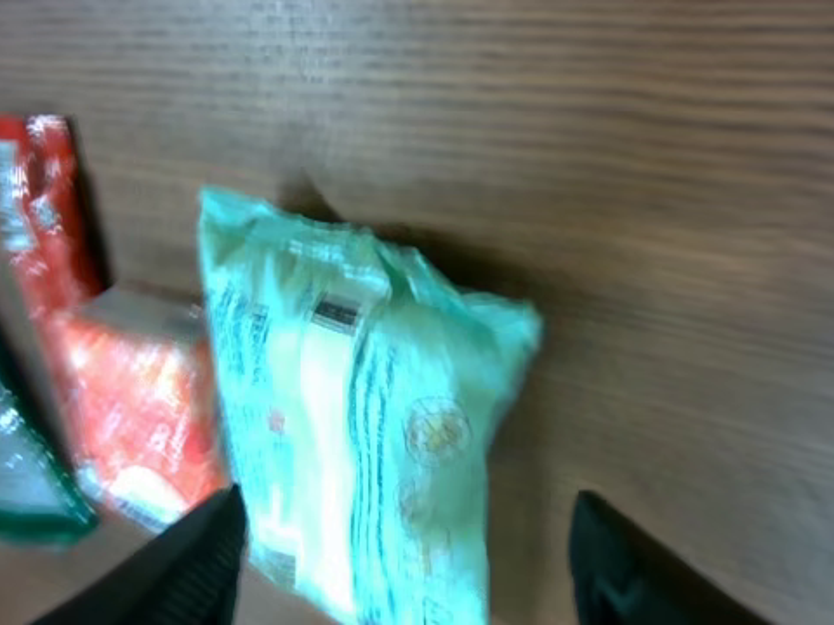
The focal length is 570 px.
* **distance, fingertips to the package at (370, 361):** 0.03 m
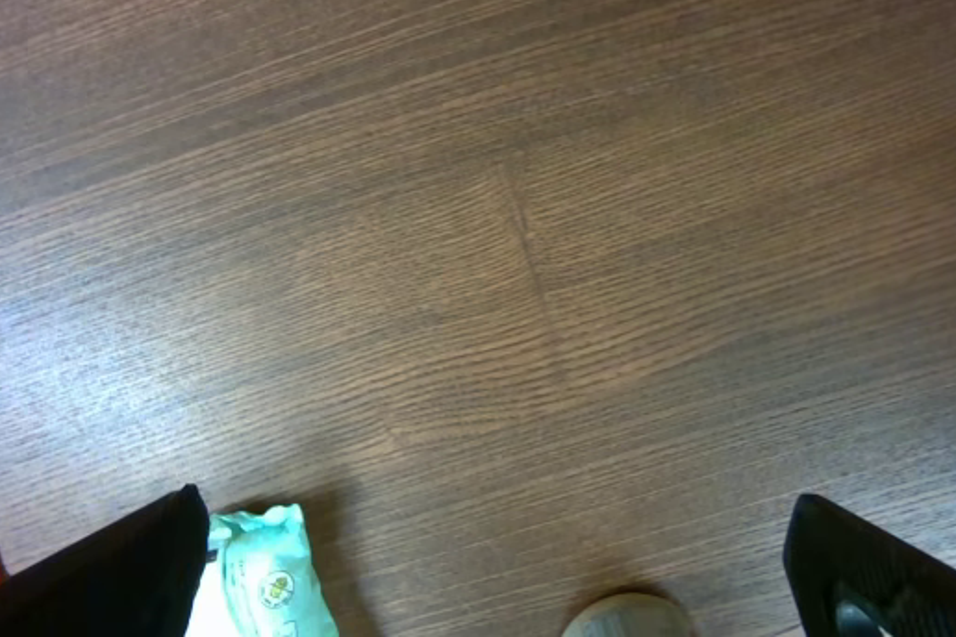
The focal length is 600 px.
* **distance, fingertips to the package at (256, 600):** 0.16 m
